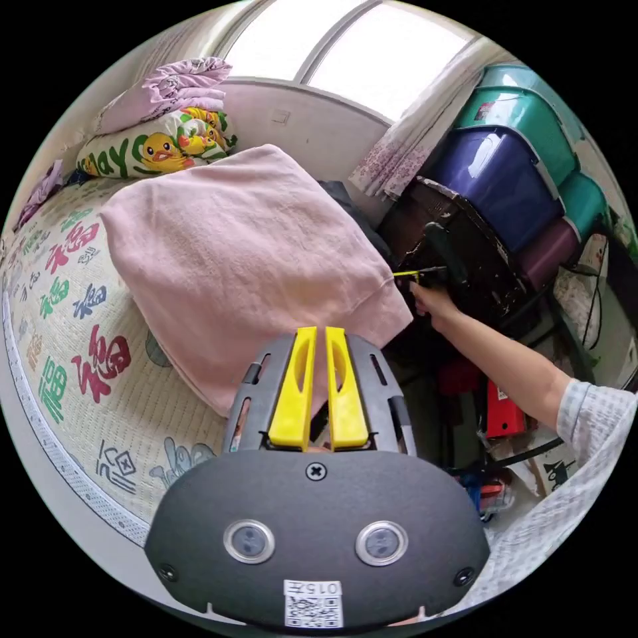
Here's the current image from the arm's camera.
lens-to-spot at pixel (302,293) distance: 23.1cm
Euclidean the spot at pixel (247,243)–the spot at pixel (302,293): 9.7cm
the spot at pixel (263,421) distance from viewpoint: 6.5cm
